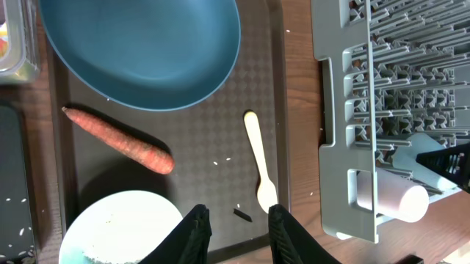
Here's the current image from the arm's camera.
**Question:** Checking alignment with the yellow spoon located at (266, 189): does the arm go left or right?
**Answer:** right

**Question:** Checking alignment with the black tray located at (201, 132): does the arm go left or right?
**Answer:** left

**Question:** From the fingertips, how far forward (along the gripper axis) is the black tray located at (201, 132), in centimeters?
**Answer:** 22.2 cm

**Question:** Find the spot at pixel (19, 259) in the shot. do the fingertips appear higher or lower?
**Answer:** higher

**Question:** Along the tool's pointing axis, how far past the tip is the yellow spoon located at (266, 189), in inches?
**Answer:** 8.7 in

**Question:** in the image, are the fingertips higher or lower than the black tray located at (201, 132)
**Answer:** lower

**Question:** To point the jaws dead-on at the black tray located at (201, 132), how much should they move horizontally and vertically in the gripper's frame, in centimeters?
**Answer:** left 4.8 cm, then down 7.1 cm

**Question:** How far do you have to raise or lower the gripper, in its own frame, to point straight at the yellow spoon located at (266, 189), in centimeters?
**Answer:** down 16.8 cm

